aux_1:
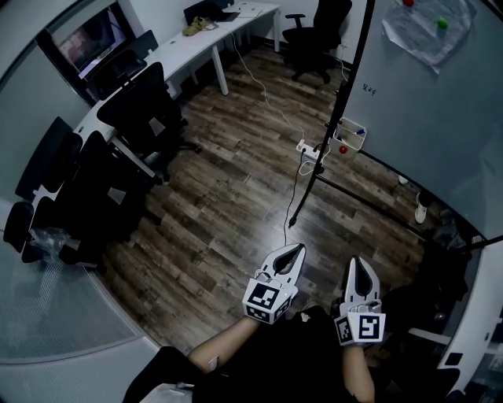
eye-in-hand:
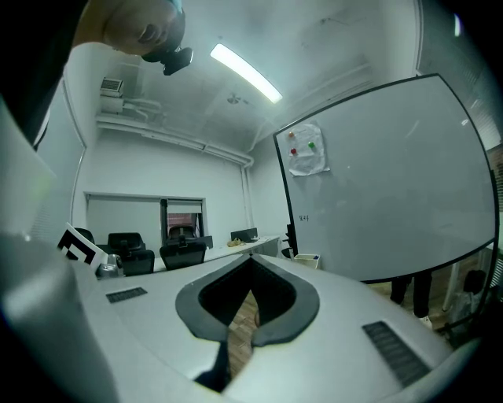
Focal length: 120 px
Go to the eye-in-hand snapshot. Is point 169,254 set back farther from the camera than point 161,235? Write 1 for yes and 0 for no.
0
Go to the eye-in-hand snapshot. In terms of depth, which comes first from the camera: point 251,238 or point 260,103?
point 260,103
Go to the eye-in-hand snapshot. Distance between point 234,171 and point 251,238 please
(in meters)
approx. 1.77 m
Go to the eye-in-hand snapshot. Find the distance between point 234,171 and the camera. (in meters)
approx. 3.10 m
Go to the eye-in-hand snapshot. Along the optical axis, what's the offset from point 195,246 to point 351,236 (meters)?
approx. -0.81 m
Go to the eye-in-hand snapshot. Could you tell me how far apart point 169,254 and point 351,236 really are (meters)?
approx. 1.54 m
